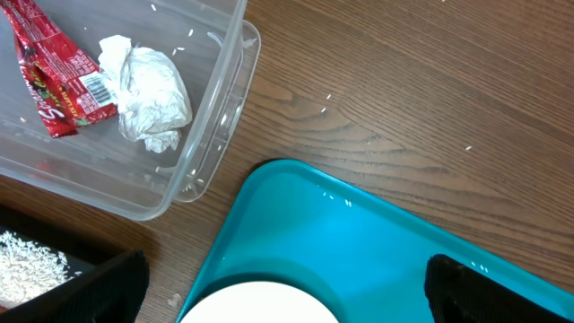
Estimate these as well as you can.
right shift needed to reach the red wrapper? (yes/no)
no

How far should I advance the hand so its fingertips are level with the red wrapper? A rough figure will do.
around 7 in

